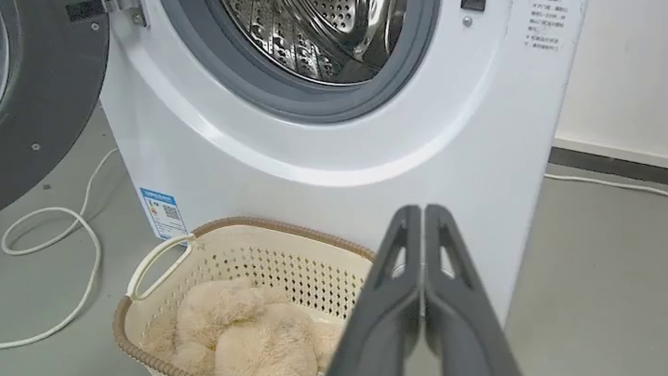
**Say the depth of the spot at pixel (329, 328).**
The camera is 62.2 centimetres from the spot at pixel (329, 328).

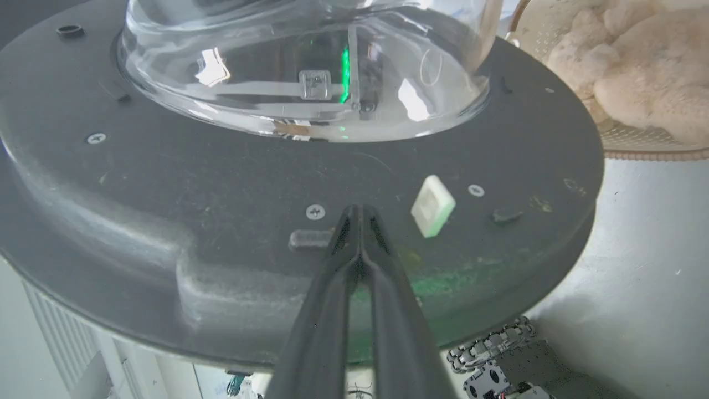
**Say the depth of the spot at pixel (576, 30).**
The camera is 37.5 centimetres from the spot at pixel (576, 30).

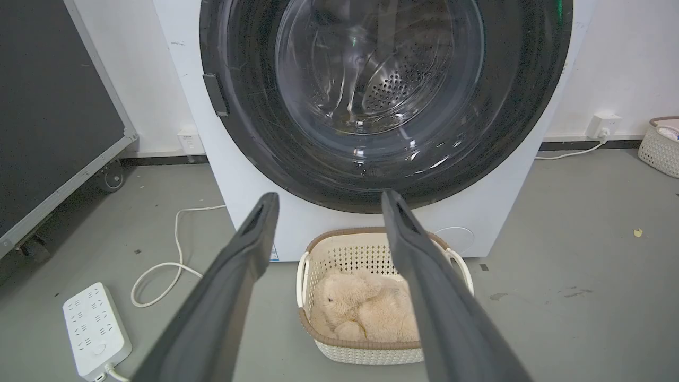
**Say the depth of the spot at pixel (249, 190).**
The camera is 52.0 centimetres from the spot at pixel (249, 190).

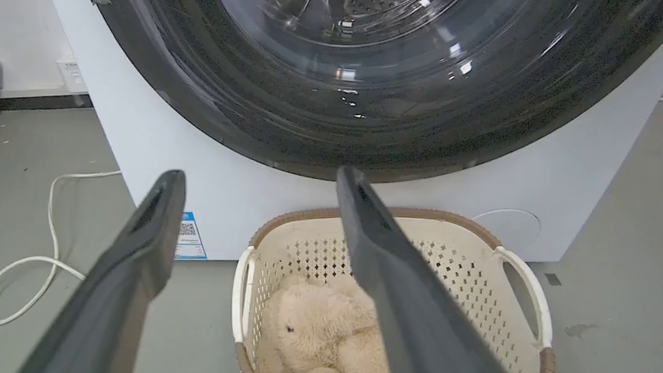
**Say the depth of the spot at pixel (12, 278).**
The camera is 58.3 centimetres from the spot at pixel (12, 278).

